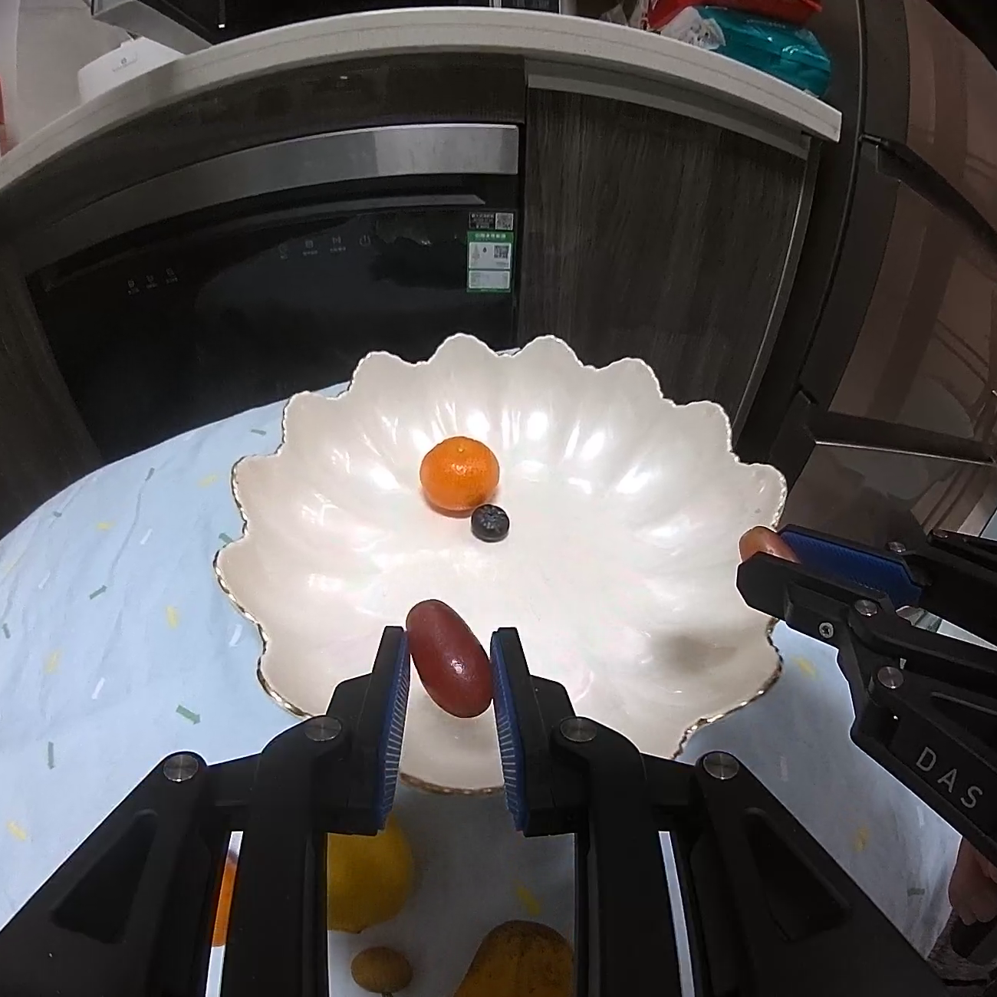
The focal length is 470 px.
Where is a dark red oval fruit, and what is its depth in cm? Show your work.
Position in the image: (448, 656)
Opposite edges: (421, 602), (477, 715)
Span in the image = √((477 − 421)² + (715 − 602)²) = 126 px
True span ≈ 3.3 cm
Distance = focal length × true span / span in the image = 470 × 3.3 / 126 = 12.3 cm
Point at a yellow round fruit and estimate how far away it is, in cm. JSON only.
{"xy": [367, 870], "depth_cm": 12.2}
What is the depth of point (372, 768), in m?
0.072
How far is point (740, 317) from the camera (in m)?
0.435
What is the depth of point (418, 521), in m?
0.280
